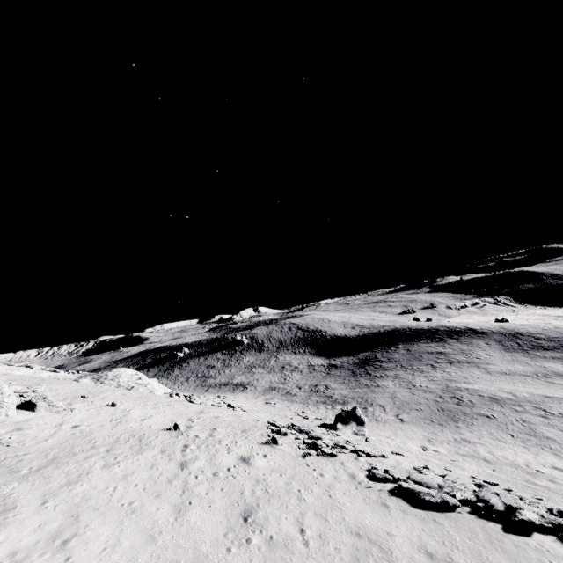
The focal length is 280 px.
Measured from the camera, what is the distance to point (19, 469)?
12.3 meters

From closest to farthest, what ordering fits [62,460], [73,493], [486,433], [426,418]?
[73,493] → [62,460] → [486,433] → [426,418]

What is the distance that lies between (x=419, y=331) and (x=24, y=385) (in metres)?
79.0

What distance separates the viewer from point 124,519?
9930 mm

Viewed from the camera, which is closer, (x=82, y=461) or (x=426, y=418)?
(x=82, y=461)

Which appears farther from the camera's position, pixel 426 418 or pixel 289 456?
pixel 426 418

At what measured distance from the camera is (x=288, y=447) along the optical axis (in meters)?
18.1

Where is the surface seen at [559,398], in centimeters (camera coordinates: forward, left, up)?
(3122, -3078, -1293)

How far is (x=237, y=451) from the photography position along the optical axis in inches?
648

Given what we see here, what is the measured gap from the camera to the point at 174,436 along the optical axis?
17.8 metres

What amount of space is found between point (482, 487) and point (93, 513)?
1657 centimetres

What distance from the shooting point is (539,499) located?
1354 cm

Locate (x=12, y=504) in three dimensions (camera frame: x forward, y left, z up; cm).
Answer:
(1000, 955, -792)

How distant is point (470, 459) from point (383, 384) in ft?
82.4

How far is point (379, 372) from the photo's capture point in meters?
53.5

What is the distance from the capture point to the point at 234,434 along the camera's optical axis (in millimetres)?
19672

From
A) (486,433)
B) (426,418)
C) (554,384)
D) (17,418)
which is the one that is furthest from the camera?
(554,384)

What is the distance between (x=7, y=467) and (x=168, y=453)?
6.67 metres

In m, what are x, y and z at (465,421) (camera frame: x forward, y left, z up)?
(27.77, -18.18, -13.84)

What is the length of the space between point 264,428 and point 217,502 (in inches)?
449

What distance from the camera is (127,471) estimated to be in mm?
13195

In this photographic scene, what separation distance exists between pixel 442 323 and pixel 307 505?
81.2 m
